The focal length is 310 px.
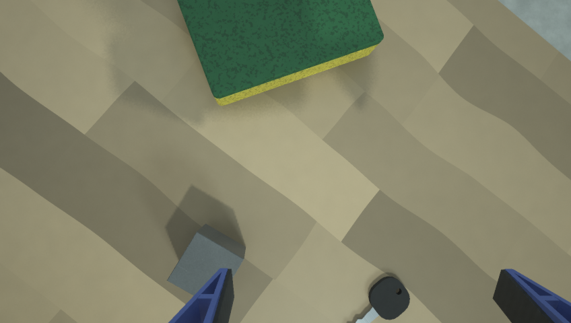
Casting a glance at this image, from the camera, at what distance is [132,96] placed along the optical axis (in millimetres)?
189

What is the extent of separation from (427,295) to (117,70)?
9.59 inches

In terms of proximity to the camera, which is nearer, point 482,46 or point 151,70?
point 151,70

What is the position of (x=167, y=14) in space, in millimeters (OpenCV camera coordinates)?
(-75, -93, 194)

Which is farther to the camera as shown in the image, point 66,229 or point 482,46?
point 482,46

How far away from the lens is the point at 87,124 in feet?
0.609

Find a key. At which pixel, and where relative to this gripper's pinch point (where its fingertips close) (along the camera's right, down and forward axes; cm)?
(386, 300), offset (3.7, 4.6, 8.9)

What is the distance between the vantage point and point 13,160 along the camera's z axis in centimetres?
18.1

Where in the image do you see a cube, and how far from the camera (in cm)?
[206, 259], 16.0 cm

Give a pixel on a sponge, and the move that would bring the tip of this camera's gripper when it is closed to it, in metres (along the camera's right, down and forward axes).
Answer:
(275, 40), offset (-0.032, -0.110, 0.070)

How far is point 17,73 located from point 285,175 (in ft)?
0.565

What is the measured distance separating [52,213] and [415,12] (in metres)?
0.264

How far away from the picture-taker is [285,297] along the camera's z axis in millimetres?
191

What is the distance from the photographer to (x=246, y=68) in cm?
17.2

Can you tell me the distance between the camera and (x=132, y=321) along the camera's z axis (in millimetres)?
182

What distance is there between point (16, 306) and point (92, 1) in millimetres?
187

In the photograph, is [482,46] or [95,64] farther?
[482,46]

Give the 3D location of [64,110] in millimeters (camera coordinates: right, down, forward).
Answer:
(-134, -31, 185)

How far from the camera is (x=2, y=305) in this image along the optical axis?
0.578 feet

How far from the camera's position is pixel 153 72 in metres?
0.191
